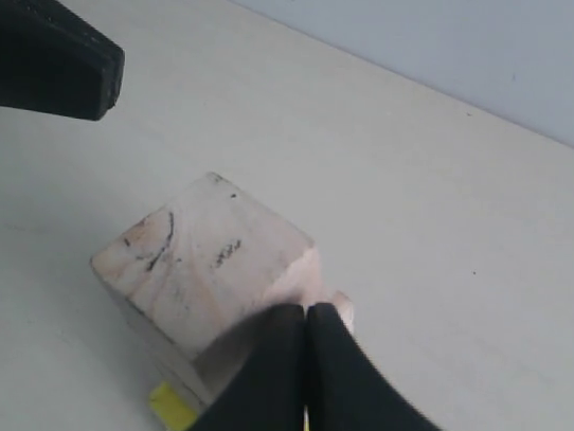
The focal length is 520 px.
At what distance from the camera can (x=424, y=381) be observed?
1.087ft

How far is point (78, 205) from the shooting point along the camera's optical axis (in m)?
0.453

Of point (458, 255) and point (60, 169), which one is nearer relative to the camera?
point (458, 255)

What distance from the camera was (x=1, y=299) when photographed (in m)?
0.400

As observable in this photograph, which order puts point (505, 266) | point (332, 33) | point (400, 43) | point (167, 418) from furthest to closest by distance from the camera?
point (332, 33)
point (400, 43)
point (505, 266)
point (167, 418)

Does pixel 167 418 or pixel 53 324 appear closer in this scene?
pixel 167 418

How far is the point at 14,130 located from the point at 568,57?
50.4 centimetres

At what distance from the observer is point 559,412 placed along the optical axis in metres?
0.312

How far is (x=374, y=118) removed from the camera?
494mm

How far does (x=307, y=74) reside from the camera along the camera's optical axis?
1.790ft

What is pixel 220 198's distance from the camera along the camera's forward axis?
0.134 metres

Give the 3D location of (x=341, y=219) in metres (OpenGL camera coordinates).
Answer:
(0.044, -0.003, -0.419)

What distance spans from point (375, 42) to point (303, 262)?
456 millimetres

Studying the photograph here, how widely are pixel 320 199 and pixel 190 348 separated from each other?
0.331 metres

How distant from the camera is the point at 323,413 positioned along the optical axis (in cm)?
7.9

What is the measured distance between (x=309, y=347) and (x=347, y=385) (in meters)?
0.017

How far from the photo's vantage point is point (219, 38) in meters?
0.600

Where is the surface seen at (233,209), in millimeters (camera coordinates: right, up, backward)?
(-13, 2, -132)

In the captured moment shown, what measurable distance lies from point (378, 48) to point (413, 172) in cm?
16.1

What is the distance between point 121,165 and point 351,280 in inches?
9.46

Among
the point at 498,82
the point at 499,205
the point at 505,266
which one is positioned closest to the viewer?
the point at 505,266

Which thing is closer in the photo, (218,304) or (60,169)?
(218,304)

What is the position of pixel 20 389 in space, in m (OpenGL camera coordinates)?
(-0.175, -0.114, -0.354)
